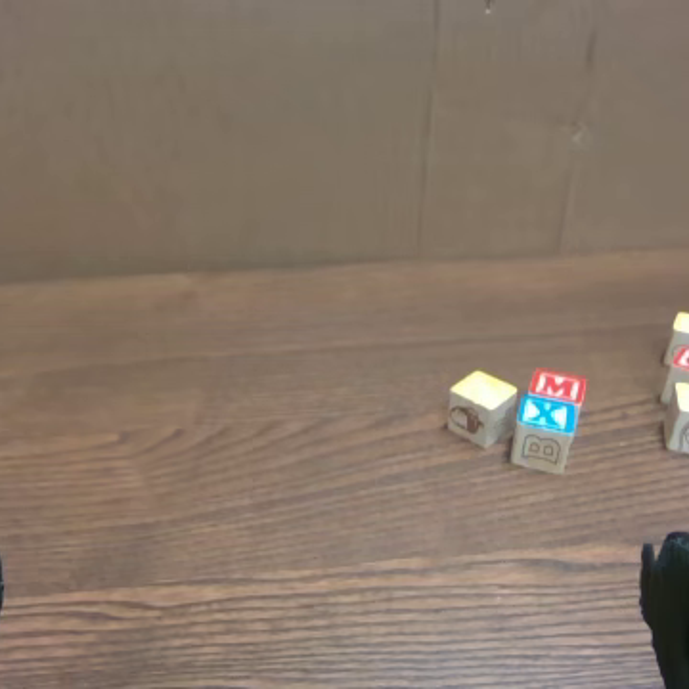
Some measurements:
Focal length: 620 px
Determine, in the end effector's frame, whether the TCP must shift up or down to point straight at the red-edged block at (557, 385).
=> Down.
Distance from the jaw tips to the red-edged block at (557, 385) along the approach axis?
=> 255 millimetres.
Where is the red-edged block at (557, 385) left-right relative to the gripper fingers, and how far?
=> Right by 146 millimetres.
